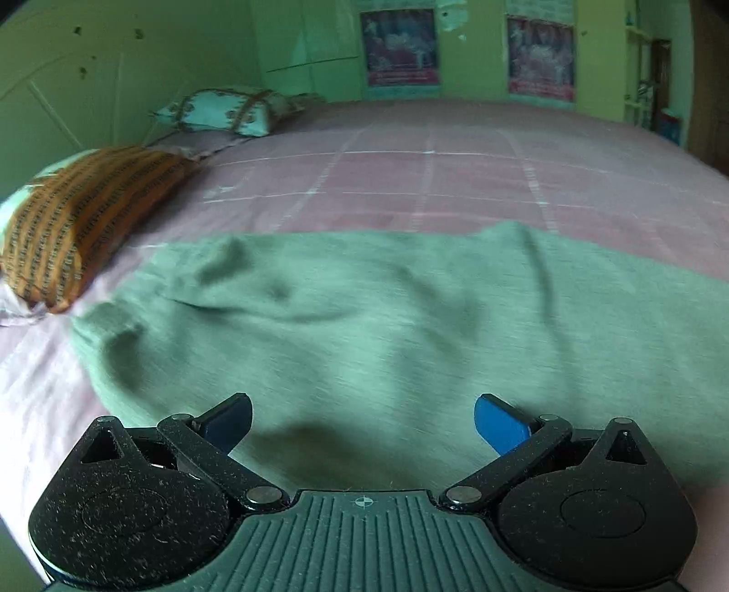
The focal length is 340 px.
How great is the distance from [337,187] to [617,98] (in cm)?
192.3

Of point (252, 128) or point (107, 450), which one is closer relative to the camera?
point (107, 450)

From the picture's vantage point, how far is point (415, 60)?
1.36 metres

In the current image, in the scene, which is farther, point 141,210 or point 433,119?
point 433,119

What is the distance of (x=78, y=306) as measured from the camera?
0.948 ft

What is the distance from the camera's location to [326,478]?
14.0 centimetres

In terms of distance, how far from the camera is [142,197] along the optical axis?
17.05 inches

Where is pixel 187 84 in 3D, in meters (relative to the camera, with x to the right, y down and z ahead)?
(-0.680, -0.890, 0.952)

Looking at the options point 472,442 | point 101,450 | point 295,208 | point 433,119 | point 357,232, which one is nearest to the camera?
point 101,450

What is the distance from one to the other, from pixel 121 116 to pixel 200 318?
40.84 inches

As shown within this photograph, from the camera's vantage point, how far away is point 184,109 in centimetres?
70.8

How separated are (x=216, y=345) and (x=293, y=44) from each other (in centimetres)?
190.3

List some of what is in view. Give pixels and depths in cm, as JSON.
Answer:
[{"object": "grey-green pants", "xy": [387, 328], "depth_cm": 20.9}, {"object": "orange striped pillow", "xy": [78, 219], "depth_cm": 32.4}, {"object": "pink bedsheet", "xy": [433, 182], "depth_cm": 40.1}, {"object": "light patterned pillow", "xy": [228, 112], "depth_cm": 72.1}]

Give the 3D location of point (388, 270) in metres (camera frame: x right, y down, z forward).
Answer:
(0.018, -0.034, 0.248)

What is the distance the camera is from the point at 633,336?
0.18m

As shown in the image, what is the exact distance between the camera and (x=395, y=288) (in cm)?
23.4

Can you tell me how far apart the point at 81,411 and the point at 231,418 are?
0.556 ft

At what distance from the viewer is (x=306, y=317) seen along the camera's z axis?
222 mm
